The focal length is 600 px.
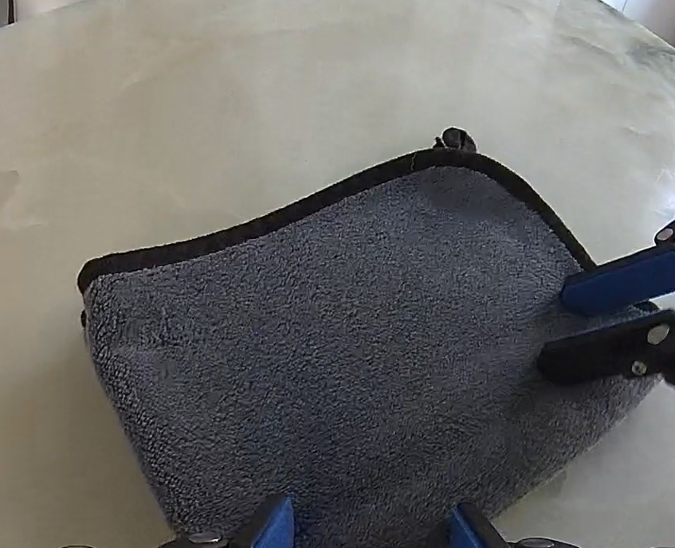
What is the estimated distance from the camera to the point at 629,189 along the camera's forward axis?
0.30 m

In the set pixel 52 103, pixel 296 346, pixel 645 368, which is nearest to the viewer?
pixel 645 368

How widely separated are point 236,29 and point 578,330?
311mm

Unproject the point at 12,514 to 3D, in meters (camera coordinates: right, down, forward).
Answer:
(-0.108, 0.073, 0.164)

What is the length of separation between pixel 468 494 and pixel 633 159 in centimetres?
24.9

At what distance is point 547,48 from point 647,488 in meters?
0.34

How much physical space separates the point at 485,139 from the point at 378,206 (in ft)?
0.37

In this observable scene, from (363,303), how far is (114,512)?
0.347 feet

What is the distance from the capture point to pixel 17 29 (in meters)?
0.41

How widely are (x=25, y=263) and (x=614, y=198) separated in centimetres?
28.6

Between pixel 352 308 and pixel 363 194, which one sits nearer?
pixel 352 308

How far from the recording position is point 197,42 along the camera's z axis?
377 millimetres

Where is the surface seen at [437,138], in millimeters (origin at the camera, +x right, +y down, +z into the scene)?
(50, -72, 305)

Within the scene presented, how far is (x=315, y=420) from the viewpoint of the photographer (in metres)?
0.17

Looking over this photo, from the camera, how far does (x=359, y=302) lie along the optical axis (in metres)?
0.20

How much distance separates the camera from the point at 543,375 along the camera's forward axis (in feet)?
0.61

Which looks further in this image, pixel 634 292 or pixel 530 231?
pixel 530 231

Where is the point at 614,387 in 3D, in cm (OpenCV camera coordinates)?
(9.7, 3.7, 19.2)

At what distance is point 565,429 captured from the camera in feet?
0.59

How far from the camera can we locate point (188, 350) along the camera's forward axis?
183 millimetres

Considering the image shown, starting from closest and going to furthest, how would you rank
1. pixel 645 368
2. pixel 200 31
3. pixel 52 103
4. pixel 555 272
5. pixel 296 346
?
1. pixel 645 368
2. pixel 296 346
3. pixel 555 272
4. pixel 52 103
5. pixel 200 31

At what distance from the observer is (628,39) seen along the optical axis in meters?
0.46

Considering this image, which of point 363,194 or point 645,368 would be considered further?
point 363,194
